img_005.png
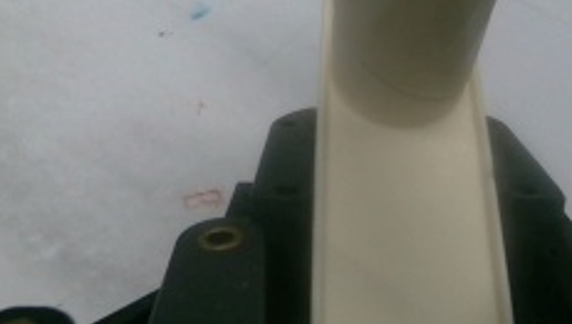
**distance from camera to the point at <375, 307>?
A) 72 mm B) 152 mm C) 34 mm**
A

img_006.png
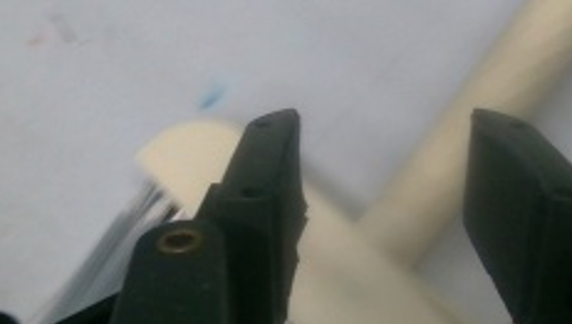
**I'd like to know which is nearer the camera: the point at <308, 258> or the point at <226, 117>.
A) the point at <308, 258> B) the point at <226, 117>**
A

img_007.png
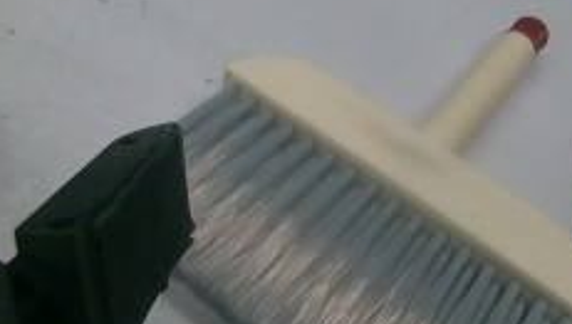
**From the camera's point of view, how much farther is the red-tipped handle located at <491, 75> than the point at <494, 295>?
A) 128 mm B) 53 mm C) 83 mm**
C

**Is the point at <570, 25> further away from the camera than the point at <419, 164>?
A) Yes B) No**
A

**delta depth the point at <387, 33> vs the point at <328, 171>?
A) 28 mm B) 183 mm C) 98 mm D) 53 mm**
C

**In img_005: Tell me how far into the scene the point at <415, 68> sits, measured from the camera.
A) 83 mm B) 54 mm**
A

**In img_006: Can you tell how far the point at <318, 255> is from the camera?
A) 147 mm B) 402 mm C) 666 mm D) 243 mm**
A

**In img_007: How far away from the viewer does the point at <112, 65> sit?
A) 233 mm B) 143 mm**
A

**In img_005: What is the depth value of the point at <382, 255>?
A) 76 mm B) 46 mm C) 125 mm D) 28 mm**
A

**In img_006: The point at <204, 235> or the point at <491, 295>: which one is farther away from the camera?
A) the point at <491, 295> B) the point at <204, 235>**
A

